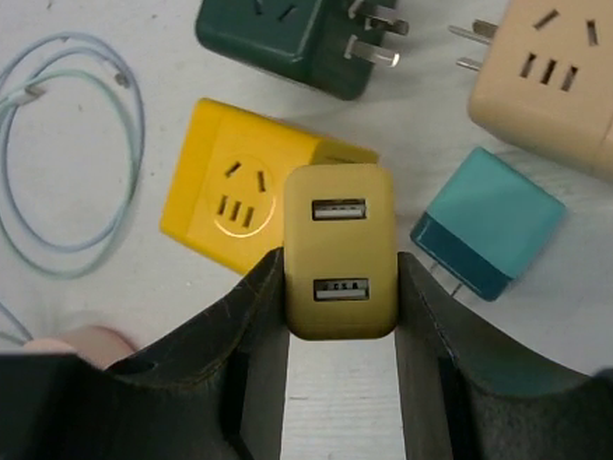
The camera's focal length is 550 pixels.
If I tell someone standing where the camera is to look right of the blue charger at (491, 218) to find the yellow cube socket at (339, 204), is that correct advice?
no
Does dragging the blue charger at (491, 218) leftward take it away from the middle of the image?
no
If the blue charger at (491, 218) and the yellow cube socket at (339, 204) swapped places, would the blue charger at (491, 218) look bigger to the camera afterward?
yes
If the gripper always grabs whichever remaining object is closest to the camera, would it grab the blue charger at (491, 218) later than the yellow cube socket at (339, 204)?
yes
